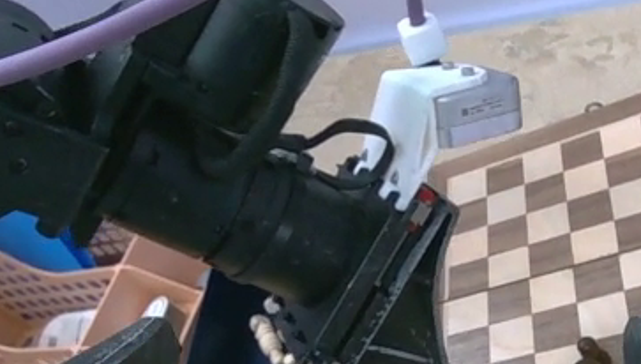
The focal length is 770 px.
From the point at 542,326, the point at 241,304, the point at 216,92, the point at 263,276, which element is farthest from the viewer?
the point at 241,304

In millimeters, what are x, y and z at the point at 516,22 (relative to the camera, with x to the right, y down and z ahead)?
(192, -155, 745)

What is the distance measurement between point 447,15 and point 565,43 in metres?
0.170

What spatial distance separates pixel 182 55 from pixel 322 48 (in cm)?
5.0

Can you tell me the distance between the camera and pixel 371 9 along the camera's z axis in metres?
0.861

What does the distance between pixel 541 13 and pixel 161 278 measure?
440 millimetres

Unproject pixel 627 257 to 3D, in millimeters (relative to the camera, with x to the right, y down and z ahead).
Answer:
(196, 47, 469)

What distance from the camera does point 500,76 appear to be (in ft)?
1.086

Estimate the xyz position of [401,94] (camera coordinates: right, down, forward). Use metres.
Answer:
(0.035, -0.037, 0.329)

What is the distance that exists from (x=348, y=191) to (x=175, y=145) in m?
0.080

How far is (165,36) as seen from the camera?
0.273 meters

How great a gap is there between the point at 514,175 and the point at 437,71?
26.7 centimetres

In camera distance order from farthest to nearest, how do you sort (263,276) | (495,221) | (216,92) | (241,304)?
(241,304), (495,221), (263,276), (216,92)

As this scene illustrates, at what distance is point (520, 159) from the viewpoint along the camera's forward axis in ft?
1.913

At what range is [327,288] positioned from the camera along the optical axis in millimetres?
337

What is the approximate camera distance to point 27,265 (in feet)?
2.441

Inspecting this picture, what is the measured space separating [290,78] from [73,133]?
0.077 m

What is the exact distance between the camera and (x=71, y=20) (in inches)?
38.46

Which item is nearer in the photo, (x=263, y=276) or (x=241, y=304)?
(x=263, y=276)

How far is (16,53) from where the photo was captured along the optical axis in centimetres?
24.9

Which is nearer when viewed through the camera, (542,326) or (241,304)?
(542,326)

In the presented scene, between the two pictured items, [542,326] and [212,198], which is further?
[542,326]

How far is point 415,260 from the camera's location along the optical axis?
0.339 meters
